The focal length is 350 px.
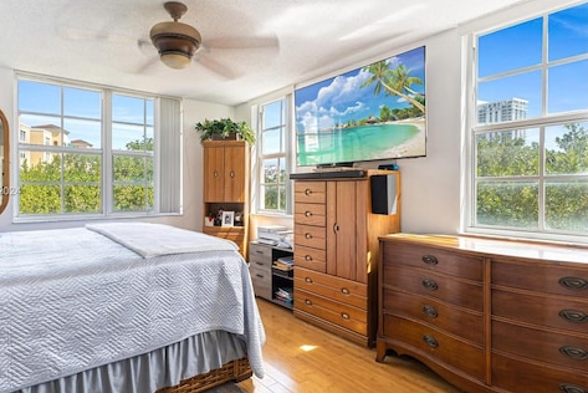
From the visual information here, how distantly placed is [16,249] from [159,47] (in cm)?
162

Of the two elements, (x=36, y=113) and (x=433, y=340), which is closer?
(x=433, y=340)

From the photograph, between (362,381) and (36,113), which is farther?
(36,113)

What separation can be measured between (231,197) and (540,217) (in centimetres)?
318

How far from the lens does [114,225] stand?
117 inches

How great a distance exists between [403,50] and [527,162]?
135 cm

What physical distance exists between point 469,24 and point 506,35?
0.27m

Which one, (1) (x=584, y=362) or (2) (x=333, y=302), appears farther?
(2) (x=333, y=302)

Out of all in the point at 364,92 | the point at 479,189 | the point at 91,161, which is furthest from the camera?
the point at 91,161

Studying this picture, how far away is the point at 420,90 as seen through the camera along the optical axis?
3.02 m

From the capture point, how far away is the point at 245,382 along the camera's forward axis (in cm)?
222

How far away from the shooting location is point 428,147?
3.00m

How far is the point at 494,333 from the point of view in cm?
204

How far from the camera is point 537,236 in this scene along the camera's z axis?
2549 mm

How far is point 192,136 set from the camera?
188 inches

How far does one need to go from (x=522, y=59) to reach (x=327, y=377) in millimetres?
2607

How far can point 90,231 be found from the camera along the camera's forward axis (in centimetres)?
288

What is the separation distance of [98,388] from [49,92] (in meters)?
3.60

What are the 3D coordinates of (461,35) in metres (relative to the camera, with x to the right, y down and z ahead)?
(1.28, -1.25, 2.81)

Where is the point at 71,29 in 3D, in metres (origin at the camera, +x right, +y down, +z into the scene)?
(-1.78, -1.34, 2.58)

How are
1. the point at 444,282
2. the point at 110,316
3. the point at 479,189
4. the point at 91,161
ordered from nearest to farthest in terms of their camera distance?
the point at 110,316
the point at 444,282
the point at 479,189
the point at 91,161

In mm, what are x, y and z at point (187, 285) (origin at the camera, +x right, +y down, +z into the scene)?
(-617, 505, 1927)

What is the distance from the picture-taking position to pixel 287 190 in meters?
4.31
